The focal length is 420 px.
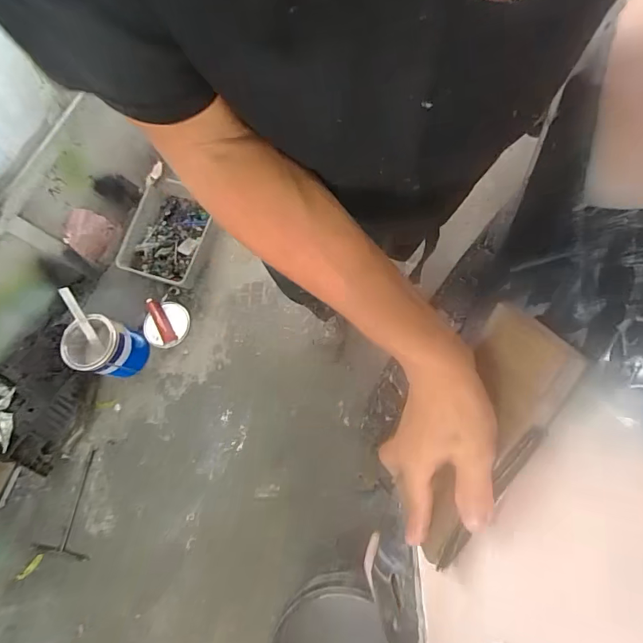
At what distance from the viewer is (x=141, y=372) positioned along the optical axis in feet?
5.047

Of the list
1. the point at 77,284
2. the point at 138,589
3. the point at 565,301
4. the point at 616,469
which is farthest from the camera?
the point at 77,284

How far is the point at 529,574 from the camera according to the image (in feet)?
0.971

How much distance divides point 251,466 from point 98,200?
111.0 cm

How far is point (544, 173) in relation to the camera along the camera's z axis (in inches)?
15.22

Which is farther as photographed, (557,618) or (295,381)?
(295,381)

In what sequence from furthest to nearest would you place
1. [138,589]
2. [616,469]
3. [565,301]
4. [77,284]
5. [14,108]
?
[77,284]
[138,589]
[14,108]
[565,301]
[616,469]

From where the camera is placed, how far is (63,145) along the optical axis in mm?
1339

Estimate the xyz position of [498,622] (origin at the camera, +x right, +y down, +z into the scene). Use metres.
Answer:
(0.125, 0.213, 0.311)

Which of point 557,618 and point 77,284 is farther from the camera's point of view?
point 77,284

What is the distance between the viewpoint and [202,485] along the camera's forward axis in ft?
4.680

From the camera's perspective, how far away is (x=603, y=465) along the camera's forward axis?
0.257 m

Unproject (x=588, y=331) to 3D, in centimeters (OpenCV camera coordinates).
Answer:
(18.1, 0.6, 28.8)

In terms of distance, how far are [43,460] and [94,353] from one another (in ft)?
1.168

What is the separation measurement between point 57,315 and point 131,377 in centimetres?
34.0

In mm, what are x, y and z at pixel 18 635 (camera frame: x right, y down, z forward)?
(-895, 922, 1294)

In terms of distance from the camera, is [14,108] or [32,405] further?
[32,405]

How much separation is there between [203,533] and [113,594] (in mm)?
307

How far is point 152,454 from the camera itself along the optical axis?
4.667 feet

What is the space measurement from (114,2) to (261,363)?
1.327 m

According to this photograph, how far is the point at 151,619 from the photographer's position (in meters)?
1.269

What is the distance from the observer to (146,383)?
5.054ft
